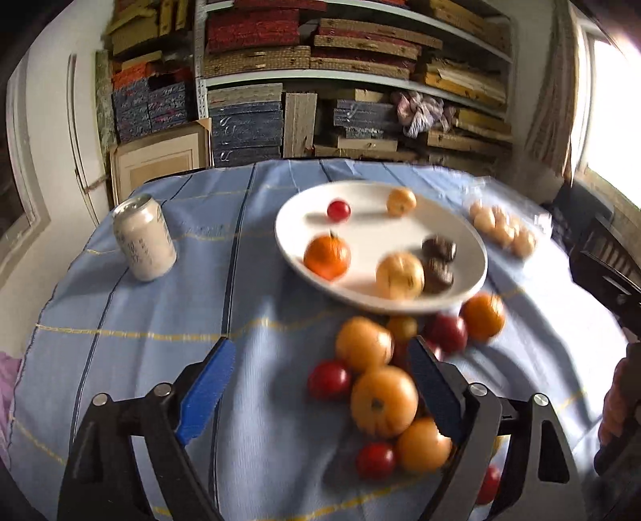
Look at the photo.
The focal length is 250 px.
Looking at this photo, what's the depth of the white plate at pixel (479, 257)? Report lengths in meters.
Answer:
0.251
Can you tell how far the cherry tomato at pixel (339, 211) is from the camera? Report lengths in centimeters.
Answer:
31.8
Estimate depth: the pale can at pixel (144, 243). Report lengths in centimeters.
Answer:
21.0
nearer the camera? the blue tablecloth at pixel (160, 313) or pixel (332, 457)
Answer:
pixel (332, 457)
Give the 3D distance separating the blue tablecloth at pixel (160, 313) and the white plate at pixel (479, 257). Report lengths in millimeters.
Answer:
362
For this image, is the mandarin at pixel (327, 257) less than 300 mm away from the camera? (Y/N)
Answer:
Y.
